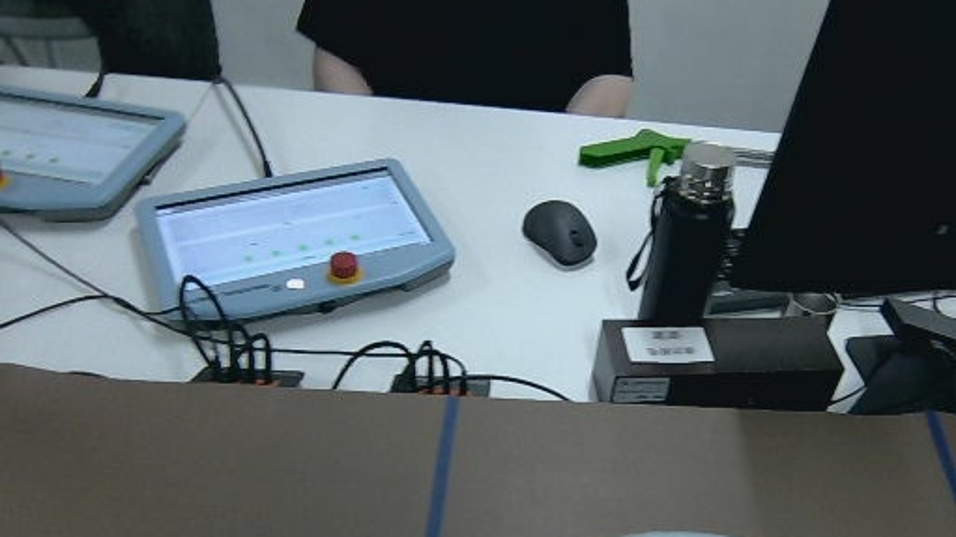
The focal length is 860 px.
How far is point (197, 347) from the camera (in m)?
0.779
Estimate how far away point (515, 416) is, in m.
0.658
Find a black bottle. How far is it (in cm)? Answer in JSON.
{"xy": [693, 227], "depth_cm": 76.6}
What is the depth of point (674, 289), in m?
0.804
